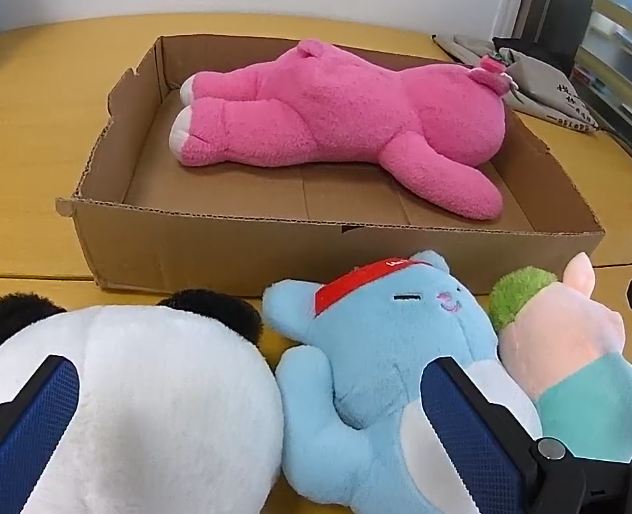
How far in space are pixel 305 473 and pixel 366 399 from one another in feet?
0.15

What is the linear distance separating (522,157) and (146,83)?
450 mm

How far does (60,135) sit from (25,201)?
0.12 m

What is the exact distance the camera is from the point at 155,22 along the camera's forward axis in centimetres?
74.6

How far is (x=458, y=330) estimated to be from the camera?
0.670 ft

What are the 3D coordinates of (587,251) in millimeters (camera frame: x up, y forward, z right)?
(1, 337, 266)

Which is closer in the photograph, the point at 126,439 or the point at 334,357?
the point at 126,439

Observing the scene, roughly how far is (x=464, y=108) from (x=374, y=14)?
674 mm

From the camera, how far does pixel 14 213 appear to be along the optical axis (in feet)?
1.05

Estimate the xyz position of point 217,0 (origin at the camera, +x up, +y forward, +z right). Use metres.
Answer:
(0.596, 0.805, -0.210)

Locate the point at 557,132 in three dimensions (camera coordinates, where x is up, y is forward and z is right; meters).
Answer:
(0.228, 0.674, 0.475)

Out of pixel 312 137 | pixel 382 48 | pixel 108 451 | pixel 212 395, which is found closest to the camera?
pixel 108 451

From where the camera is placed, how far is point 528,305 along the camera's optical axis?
0.27 m

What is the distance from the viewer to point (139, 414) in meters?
0.13

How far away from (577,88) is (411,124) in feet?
2.73

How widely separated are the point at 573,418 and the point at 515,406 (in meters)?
0.06

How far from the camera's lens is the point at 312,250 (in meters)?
0.26

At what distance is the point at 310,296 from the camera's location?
25.0 centimetres

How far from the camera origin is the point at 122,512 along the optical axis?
0.11 meters

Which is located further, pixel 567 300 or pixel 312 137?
pixel 312 137

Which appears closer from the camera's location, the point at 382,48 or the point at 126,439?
the point at 126,439

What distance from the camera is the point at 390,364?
0.19m

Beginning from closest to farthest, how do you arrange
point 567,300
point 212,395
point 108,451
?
point 108,451 < point 212,395 < point 567,300
